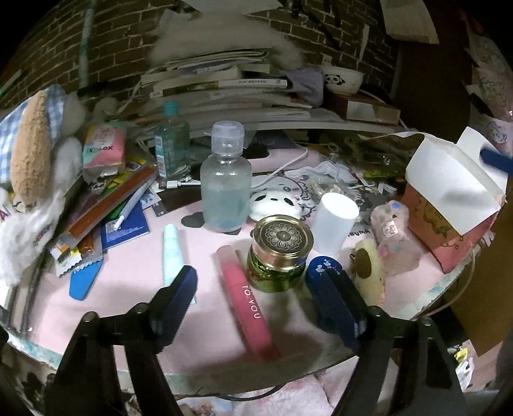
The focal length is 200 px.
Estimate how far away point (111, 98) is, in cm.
29.2
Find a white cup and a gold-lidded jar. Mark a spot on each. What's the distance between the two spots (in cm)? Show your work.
White cup: pixel (333, 222), depth: about 16.8 cm
Gold-lidded jar: pixel (278, 253), depth: about 12.9 cm
Gap in the image plane: about 5.8 cm
Depth gap = 16.8 - 12.9 = 3.9 cm
Straight-line distance = sqrt(gap in the image plane^2 + depth gap^2) = sqrt(5.8^2 + 3.9^2) = 7.0 cm
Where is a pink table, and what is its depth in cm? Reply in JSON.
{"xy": [135, 272], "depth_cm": 15.0}
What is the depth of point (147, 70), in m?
0.411
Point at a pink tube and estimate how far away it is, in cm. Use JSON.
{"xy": [246, 302], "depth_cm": 12.9}
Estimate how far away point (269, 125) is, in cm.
29.7
